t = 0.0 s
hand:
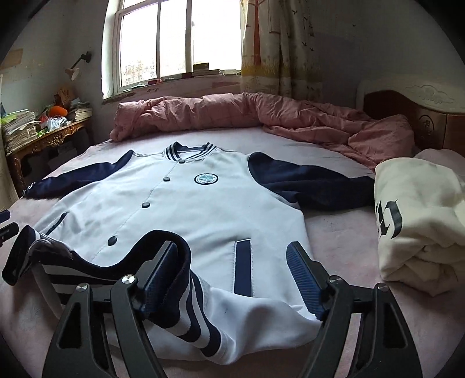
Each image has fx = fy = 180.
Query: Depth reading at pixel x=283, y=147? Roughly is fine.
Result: The camera is 25 in from pixel x=283, y=147.
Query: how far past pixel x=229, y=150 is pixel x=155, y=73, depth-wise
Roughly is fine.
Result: Approximately 24 in.
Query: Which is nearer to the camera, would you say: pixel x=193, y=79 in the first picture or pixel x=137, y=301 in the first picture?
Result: Should be pixel x=137, y=301 in the first picture.
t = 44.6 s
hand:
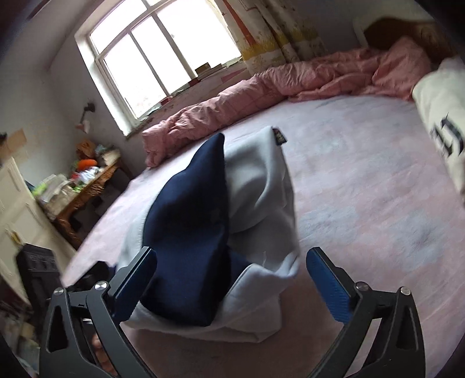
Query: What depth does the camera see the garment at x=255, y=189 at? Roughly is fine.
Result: Close to 5 in.
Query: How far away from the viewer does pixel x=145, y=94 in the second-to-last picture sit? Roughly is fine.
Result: It's about 45 in away.
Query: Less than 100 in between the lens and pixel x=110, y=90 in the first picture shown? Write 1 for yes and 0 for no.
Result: 1
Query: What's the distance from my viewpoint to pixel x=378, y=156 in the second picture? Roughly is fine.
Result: 9 in, roughly.
